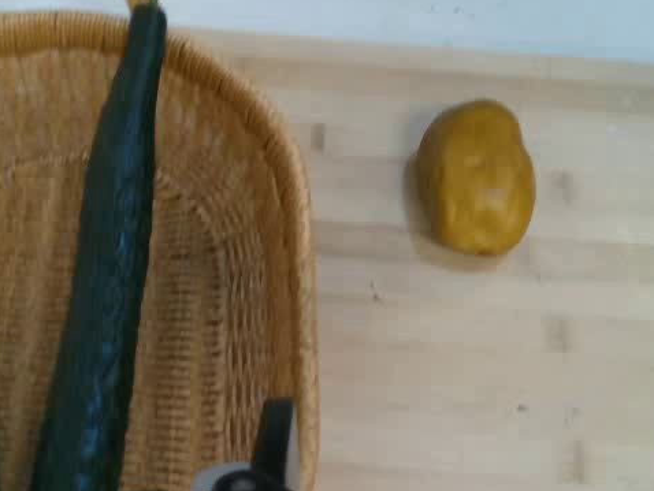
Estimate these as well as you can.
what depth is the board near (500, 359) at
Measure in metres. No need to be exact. about 0.46 metres
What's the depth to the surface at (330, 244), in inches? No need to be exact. about 19 inches
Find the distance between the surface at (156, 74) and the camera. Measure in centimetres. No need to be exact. about 43 centimetres
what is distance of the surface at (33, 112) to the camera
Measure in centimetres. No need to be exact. about 48 centimetres
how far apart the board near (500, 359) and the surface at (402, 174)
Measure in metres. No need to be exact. about 0.13 metres
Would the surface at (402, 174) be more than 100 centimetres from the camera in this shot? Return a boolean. false
